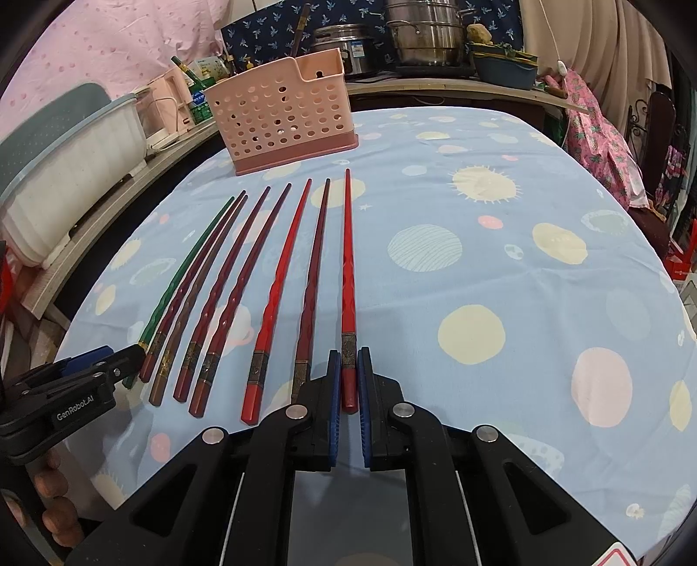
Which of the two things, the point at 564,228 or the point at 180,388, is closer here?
the point at 180,388

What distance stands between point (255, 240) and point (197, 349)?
4.16 inches

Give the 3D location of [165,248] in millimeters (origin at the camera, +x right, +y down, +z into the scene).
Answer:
(-212, -50, 255)

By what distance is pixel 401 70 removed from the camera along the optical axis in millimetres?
676

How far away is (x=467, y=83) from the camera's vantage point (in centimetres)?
56.3

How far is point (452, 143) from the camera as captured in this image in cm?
28.1

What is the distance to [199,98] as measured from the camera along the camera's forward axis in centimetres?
62.8

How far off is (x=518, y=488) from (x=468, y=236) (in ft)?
0.522

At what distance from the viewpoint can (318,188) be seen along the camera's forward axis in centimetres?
25.5

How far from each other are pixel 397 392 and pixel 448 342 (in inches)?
2.04

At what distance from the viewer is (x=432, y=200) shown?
0.673ft

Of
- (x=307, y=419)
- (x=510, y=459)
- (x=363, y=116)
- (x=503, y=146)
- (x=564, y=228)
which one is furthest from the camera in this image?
(x=363, y=116)

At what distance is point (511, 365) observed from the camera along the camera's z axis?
0.358ft

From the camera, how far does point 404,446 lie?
0.208 ft

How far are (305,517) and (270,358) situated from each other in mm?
85

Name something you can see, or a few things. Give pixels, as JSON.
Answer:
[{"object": "steel pots", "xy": [427, 34]}]

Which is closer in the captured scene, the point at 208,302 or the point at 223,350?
the point at 223,350

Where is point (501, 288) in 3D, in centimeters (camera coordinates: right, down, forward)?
(8.6, -0.2, 13.8)
